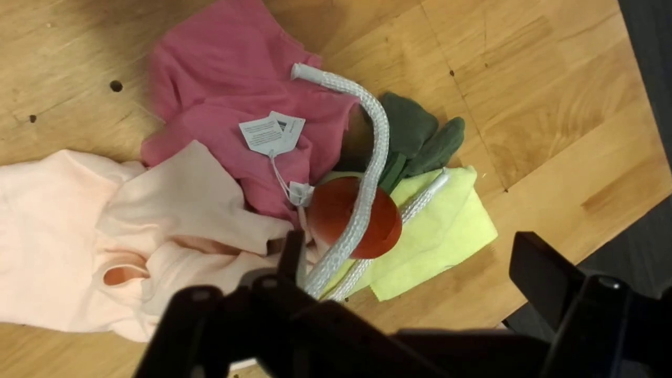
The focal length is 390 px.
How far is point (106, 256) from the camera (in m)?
0.316
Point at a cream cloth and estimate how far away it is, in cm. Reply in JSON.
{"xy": [52, 236], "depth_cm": 32.7}
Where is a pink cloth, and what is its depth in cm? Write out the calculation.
Location: (220, 100)
Opposite edges: (150, 59), (341, 141)
Apparent size = sqrt((341 - 150)^2 + (141 - 59)^2) = 208 px
Real size ≈ 17.5 cm
Depth = focal length * real size / apparent size = 390 * 17.5 / 208 = 32.8 cm
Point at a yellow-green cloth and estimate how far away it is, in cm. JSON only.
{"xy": [447, 231], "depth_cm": 37.7}
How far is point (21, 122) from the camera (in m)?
0.318
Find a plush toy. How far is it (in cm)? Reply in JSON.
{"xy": [386, 227], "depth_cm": 31.1}
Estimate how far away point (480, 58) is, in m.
0.416
